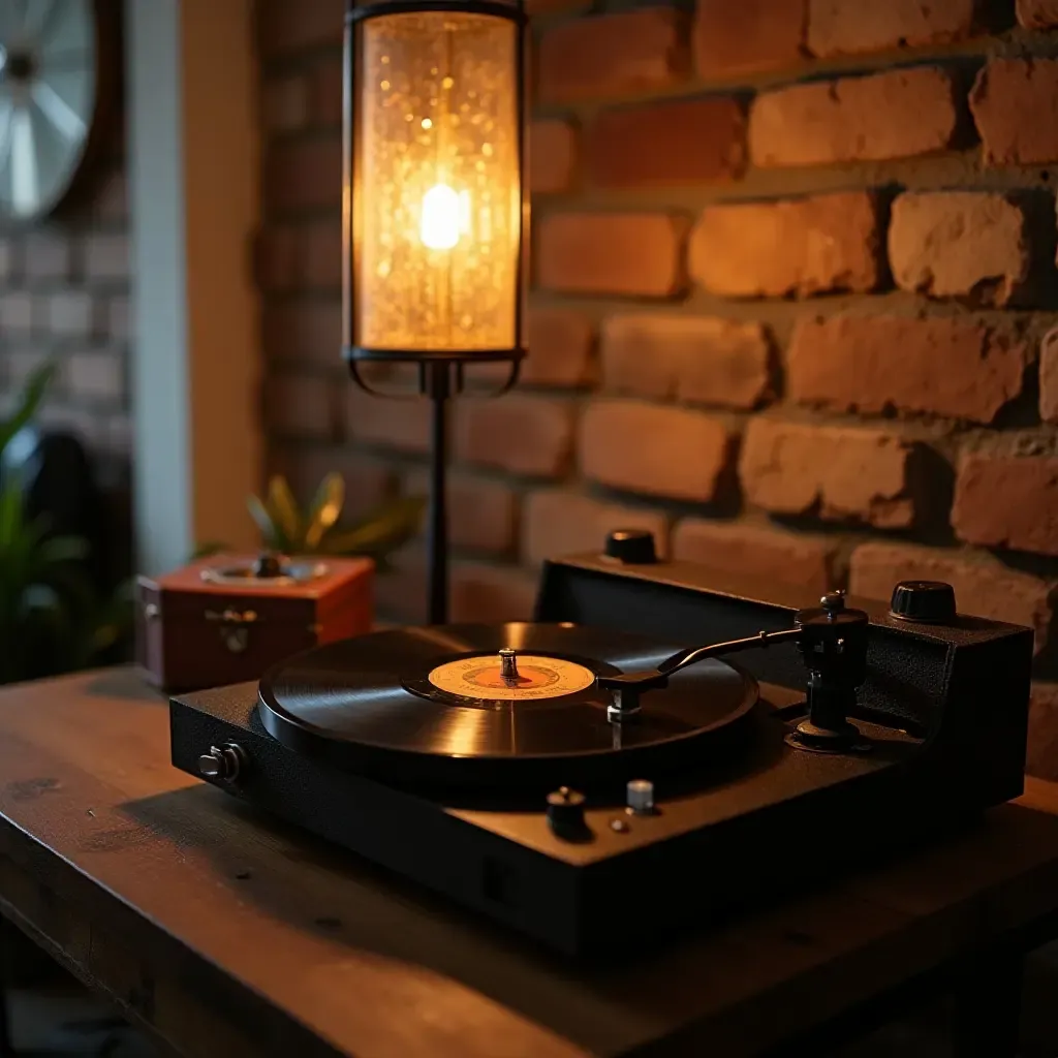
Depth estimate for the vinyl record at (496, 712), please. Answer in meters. 1.334 m
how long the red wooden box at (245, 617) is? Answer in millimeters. 180 mm
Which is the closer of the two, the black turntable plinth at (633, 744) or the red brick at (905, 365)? The black turntable plinth
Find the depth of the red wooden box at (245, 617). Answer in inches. 65.3 in
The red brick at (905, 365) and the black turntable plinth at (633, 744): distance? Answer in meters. 0.459 m
